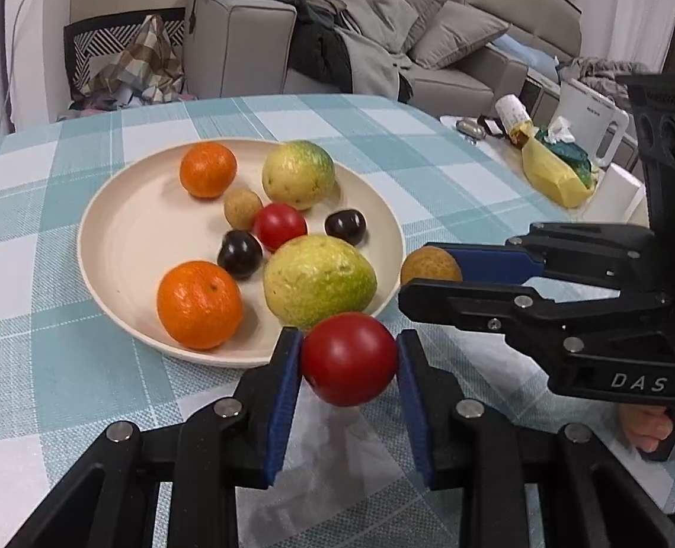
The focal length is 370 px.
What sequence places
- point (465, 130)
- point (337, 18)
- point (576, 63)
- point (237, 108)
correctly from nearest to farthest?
point (237, 108), point (465, 130), point (337, 18), point (576, 63)

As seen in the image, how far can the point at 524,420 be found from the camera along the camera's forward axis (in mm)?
172

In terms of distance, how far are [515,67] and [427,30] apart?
43.3 centimetres

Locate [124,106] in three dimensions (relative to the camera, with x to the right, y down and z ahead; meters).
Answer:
(-0.806, -0.603, 1.083)

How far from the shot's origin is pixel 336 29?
0.89 m

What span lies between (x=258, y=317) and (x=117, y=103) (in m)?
1.38

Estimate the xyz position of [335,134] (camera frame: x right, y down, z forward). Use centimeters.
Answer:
(-0.3, -14.9, 37.1)

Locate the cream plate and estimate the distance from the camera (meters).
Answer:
[122,228], 0.201 meters

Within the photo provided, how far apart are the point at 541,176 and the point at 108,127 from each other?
67.2cm

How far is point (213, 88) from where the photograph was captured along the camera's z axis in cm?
87.2

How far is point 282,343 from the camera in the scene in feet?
0.36

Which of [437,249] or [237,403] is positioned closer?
[237,403]

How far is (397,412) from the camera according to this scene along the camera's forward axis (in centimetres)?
16.6

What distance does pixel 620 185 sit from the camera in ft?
1.60

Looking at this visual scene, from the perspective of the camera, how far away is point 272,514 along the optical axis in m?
0.12

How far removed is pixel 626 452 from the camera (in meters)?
0.16

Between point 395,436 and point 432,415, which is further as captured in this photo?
point 395,436

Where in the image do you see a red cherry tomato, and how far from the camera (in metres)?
(348, 359), 0.106 metres

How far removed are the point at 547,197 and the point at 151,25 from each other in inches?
57.51
